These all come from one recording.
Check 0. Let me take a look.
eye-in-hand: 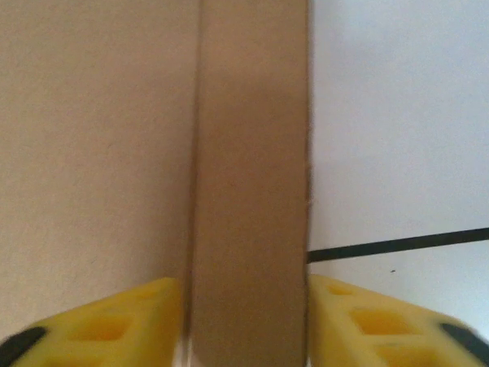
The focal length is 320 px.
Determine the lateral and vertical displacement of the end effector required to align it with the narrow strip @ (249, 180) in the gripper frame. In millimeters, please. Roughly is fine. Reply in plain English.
Move 3 millimeters to the right and 24 millimeters up to align with the narrow strip @ (249, 180).

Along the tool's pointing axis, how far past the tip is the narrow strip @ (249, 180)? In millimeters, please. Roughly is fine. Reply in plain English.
That'd be 25 millimeters.

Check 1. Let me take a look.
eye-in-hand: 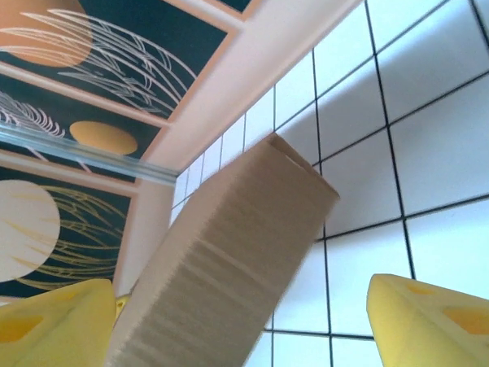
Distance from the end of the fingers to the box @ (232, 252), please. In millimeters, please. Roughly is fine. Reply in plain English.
63 millimeters from the fingertips.

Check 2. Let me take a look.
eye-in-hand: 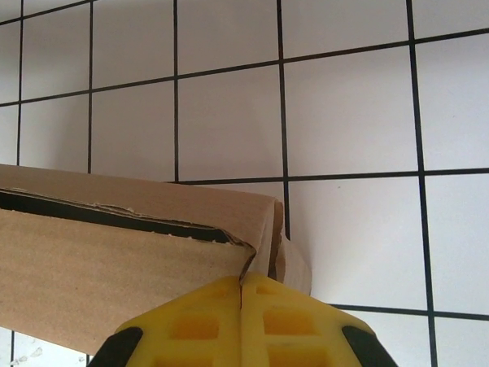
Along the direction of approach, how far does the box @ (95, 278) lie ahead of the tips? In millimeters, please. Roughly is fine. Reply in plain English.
I'd say 18 millimeters.

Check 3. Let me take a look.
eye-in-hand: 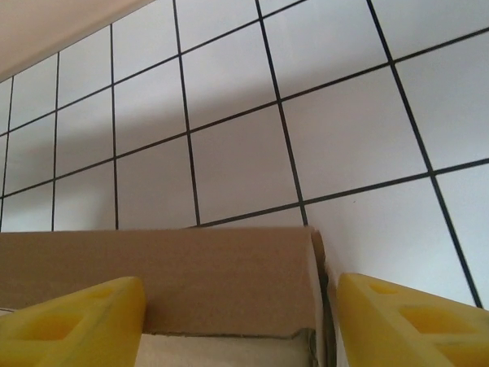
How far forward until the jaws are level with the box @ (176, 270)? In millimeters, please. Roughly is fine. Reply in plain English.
About 12 millimeters along the axis.

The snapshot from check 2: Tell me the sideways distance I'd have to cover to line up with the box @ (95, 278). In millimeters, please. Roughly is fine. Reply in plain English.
51 millimeters to the left, more or less.

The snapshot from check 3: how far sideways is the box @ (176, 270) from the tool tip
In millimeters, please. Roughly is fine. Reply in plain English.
Approximately 20 millimeters to the left.

